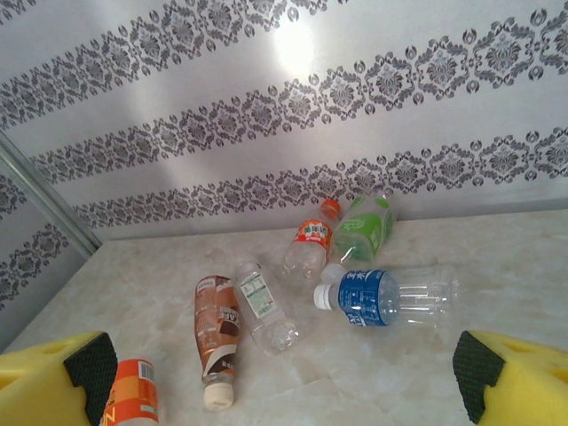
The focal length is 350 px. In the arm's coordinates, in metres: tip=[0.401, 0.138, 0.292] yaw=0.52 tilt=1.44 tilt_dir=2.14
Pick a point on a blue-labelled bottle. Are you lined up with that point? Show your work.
Blue-labelled bottle: pixel (382, 297)
Going straight down, the gripper lands: below the image
Gap right in the image ≈ 0.026 m
Gap up in the image ≈ 0.196 m
Image right, in the arm's axes = (cos(yaw), sin(yaw)) = (cos(0.52), sin(0.52)) = (0.868, 0.497)
Image up, in the arm's axes = (-sin(yaw), cos(yaw)) = (-0.497, 0.868)
Move = gap right * image right + gap up * image up = 0.026 * (0.868, 0.497) + 0.196 * (-0.497, 0.868) = (-0.075, 0.183) m
Goal = tip + move = (0.401, 0.138) + (-0.075, 0.183) = (0.326, 0.321) m
Distance to move = sqrt((-0.075)^2 + 0.183^2) = 0.198 m
Lined up (within 0.02 m)? 0.198 >= 0.02, so no
